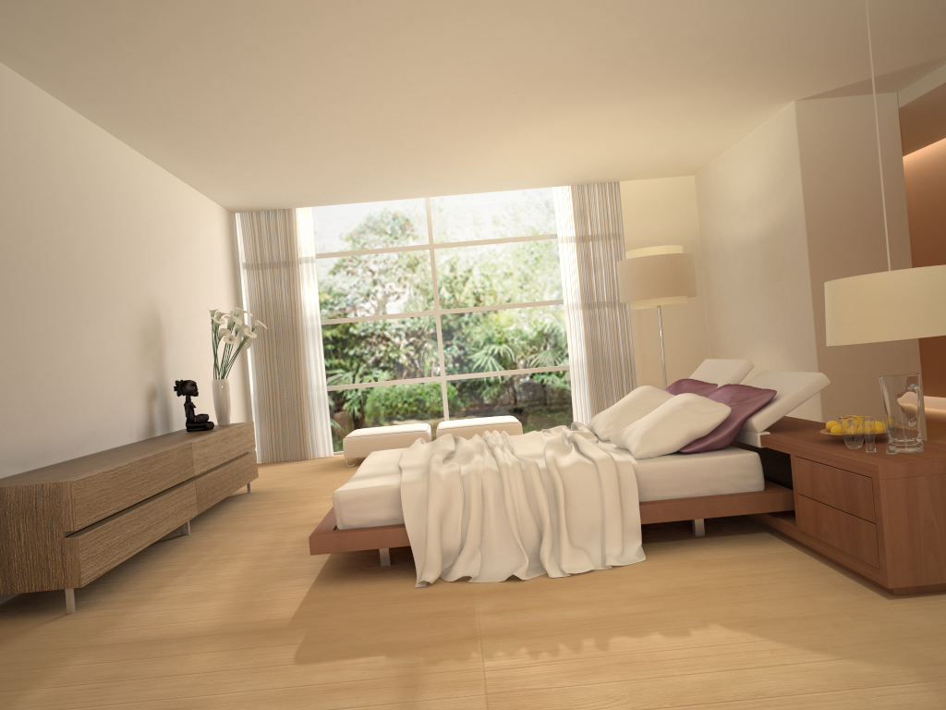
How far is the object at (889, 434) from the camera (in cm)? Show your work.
Edges: (888, 414), (891, 454)
Actual size ≈ 16.9 cm
Apparent size = √((891 - 888)² + (454 - 414)²) = 40 px
Focal length ≈ 820 px
Depth = focal length × actual size / apparent size = 820 × 16.9 / 40 = 346.4 cm
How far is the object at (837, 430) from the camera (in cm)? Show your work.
Edges: (821, 431), (885, 430)
Actual size ≈ 30.8 cm
Apparent size = √((885 - 821)² + (431 - 430)²) = 64 px
Depth = focal length × actual size / apparent size = 820 × 30.8 / 64 = 394.6 cm
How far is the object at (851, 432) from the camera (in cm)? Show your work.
Edges: (851, 415), (851, 449)
Actual size ≈ 15.3 cm
Apparent size = 449 - 415 = 34 px
Depth = focal length × actual size / apparent size = 820 × 15.3 / 34 = 369.0 cm
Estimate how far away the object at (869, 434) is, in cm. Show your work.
Edges: (868, 416), (870, 453)
Actual size ≈ 15.9 cm
Apparent size = √((870 - 868)² + (453 - 416)²) = 37 px
Depth = focal length × actual size / apparent size = 820 × 15.9 / 37 = 352.4 cm
